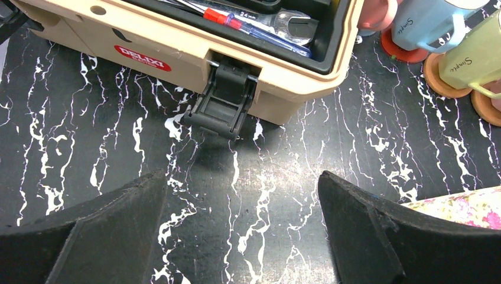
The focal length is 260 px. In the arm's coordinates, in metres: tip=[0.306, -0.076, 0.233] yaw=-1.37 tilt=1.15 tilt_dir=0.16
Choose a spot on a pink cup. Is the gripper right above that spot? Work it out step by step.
Pink cup: pixel (380, 19)
Where the gripper would land: (231, 198)
Error right in the image ≈ 0.207 m
Error up in the image ≈ 0.247 m
Image right, in the arm's axes = (cos(yaw), sin(yaw)) = (cos(-1.37), sin(-1.37)) = (0.199, -0.980)
Image up, in the arm's axes = (-sin(yaw), cos(yaw)) = (0.980, 0.199)
Move = error right · image right + error up · image up = 0.207 · (0.199, -0.980) + 0.247 · (0.980, 0.199) = (0.283, -0.154) m
Goal = tip + move = (0.306, -0.076) + (0.283, -0.154) = (0.589, -0.230) m
Length of the move = √(0.283² + (-0.154)²) = 0.322 m
Lined up (within 0.02 m)? 0.322 ≥ 0.02, so no
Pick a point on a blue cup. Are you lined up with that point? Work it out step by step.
Blue cup: pixel (426, 18)
Where the gripper would land: (231, 198)
Error right in the image ≈ 0.272 m
Error up in the image ≈ 0.247 m
Image right, in the arm's axes = (cos(yaw), sin(yaw)) = (cos(-1.37), sin(-1.37)) = (0.199, -0.980)
Image up, in the arm's axes = (-sin(yaw), cos(yaw)) = (0.980, 0.199)
Move = error right · image right + error up · image up = 0.272 · (0.199, -0.980) + 0.247 · (0.980, 0.199) = (0.296, -0.217) m
Goal = tip + move = (0.306, -0.076) + (0.296, -0.217) = (0.602, -0.293) m
Length of the move = √(0.296² + (-0.217)²) = 0.367 m
Lined up (within 0.02 m)? 0.367 ≥ 0.02, so no
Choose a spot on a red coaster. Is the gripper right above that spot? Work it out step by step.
Red coaster: pixel (413, 56)
Where the gripper would land: (231, 198)
Error right in the image ≈ 0.308 m
Error up in the image ≈ 0.238 m
Image right, in the arm's axes = (cos(yaw), sin(yaw)) = (cos(-1.37), sin(-1.37)) = (0.199, -0.980)
Image up, in the arm's axes = (-sin(yaw), cos(yaw)) = (0.980, 0.199)
Move = error right · image right + error up · image up = 0.308 · (0.199, -0.980) + 0.238 · (0.980, 0.199) = (0.295, -0.254) m
Goal = tip + move = (0.306, -0.076) + (0.295, -0.254) = (0.601, -0.330) m
Length of the move = √(0.295² + (-0.254)²) = 0.389 m
Lined up (within 0.02 m)? 0.389 ≥ 0.02, so no
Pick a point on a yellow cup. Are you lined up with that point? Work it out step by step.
Yellow cup: pixel (470, 62)
Where the gripper would land: (231, 198)
Error right in the image ≈ 0.337 m
Error up in the image ≈ 0.187 m
Image right, in the arm's axes = (cos(yaw), sin(yaw)) = (cos(-1.37), sin(-1.37)) = (0.199, -0.980)
Image up, in the arm's axes = (-sin(yaw), cos(yaw)) = (0.980, 0.199)
Move = error right · image right + error up · image up = 0.337 · (0.199, -0.980) + 0.187 · (0.980, 0.199) = (0.250, -0.293) m
Goal = tip + move = (0.306, -0.076) + (0.250, -0.293) = (0.556, -0.369) m
Length of the move = √(0.250² + (-0.293)²) = 0.385 m
Lined up (within 0.02 m)? 0.385 ≥ 0.02, so no
